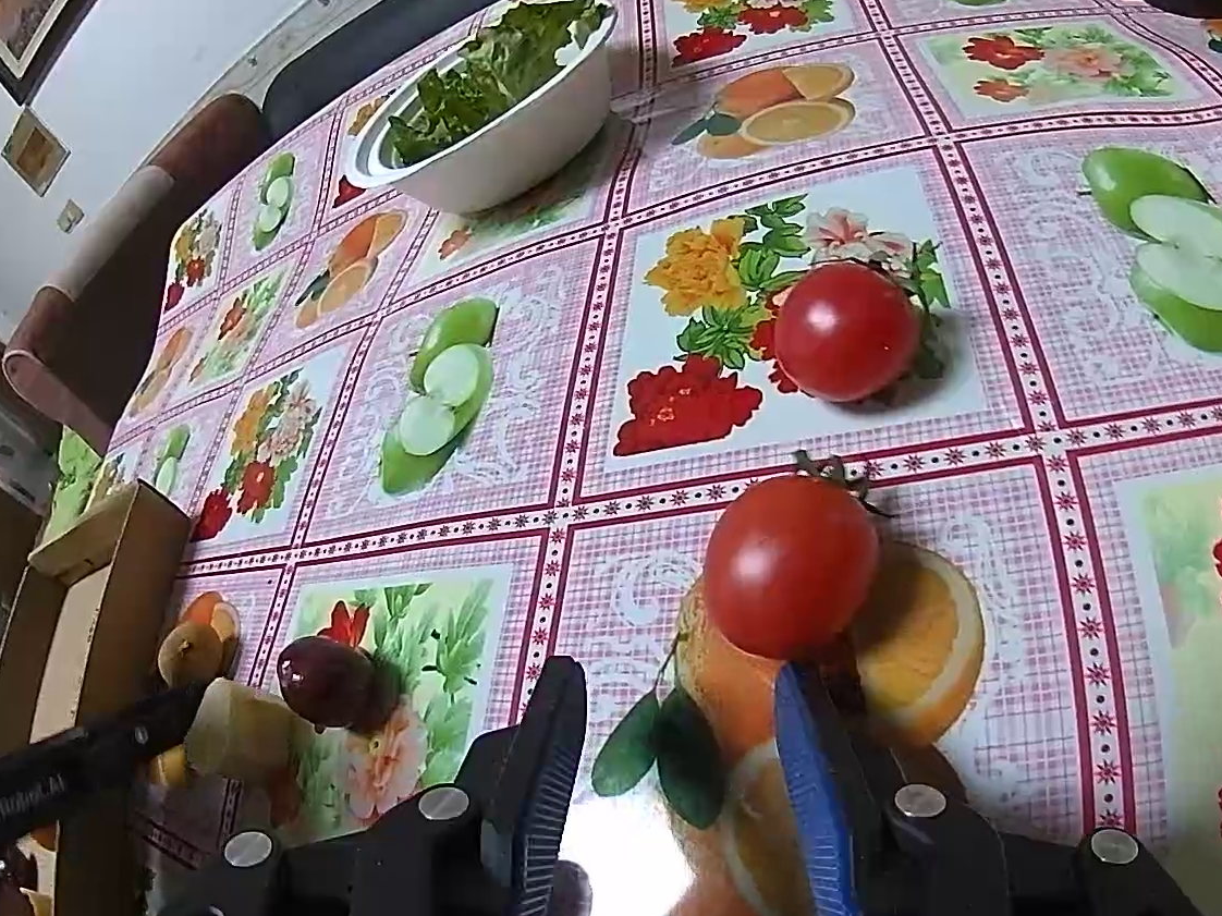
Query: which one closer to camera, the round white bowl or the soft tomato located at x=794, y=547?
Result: soft tomato
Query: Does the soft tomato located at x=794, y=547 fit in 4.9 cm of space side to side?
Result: yes
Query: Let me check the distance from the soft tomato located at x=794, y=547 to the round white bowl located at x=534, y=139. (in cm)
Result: 22.0
